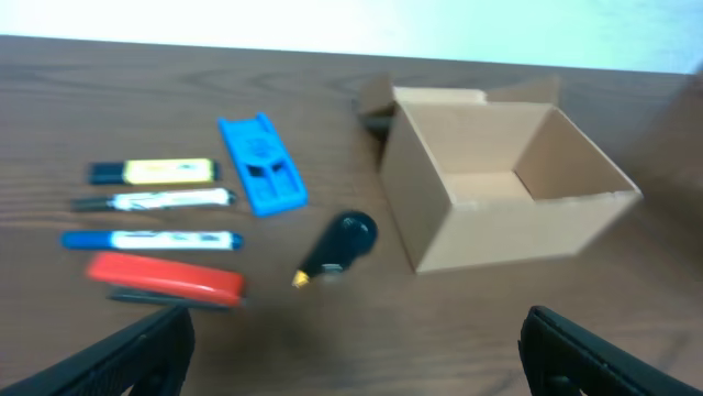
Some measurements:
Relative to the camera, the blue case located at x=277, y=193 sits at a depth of 0.348 m.
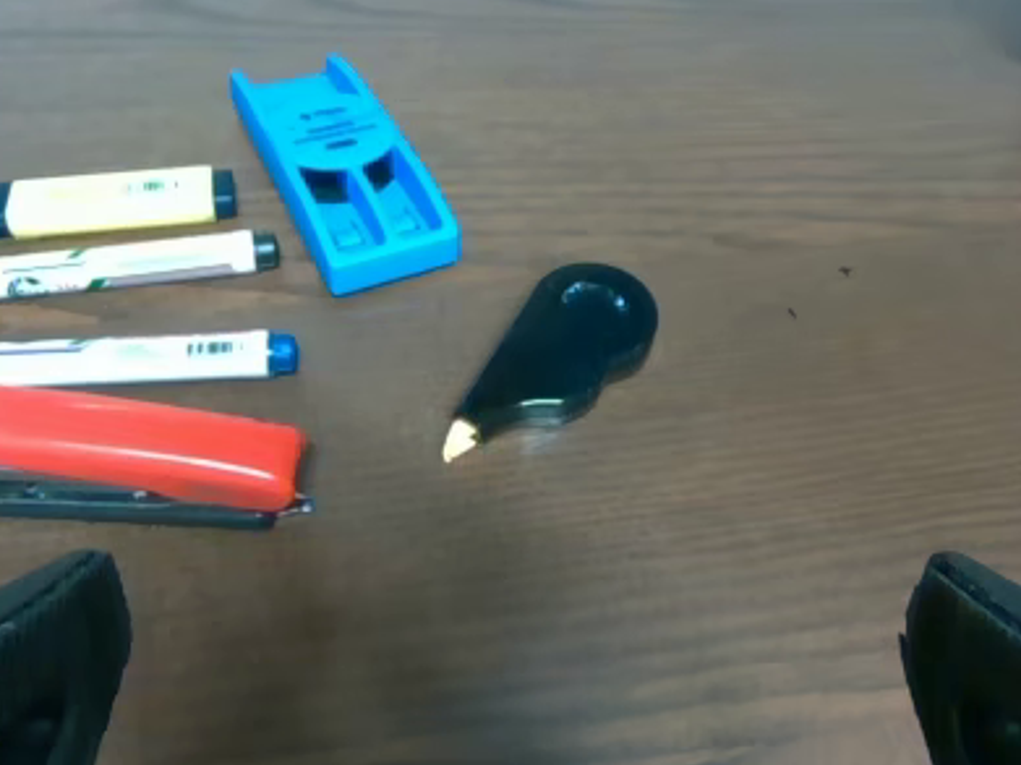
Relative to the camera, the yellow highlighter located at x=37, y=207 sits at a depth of 0.320 m.
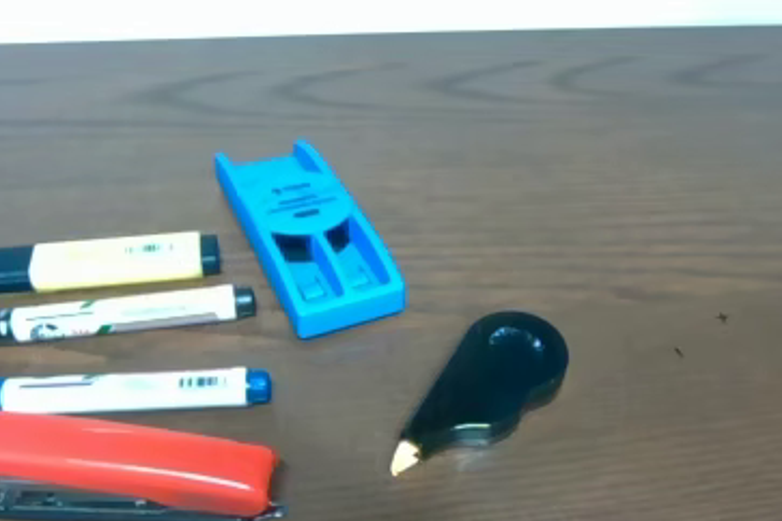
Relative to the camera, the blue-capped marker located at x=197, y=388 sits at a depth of 0.277 m.
